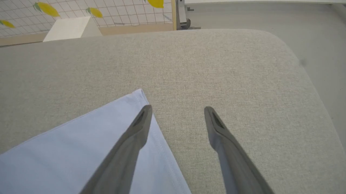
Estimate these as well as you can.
Camera distance of the pale floor seen at (270, 16)?

0.838 metres

Camera distance of point (52, 111)?

0.220 metres

Camera distance of point (261, 77)?

0.244 metres

Camera distance of point (244, 167)?

0.059 metres

Camera distance of point (95, 37)?

0.324 metres

Camera distance of point (182, 88)?

0.232 metres

